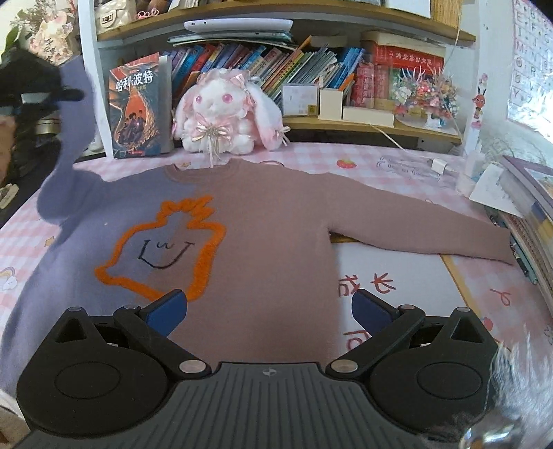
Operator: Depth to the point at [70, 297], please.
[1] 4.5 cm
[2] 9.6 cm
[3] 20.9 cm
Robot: 3
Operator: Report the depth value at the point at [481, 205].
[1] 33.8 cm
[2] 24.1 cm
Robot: 1
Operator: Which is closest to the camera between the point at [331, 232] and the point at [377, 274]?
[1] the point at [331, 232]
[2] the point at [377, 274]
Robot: 2
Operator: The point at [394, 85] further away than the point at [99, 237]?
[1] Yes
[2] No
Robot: 1
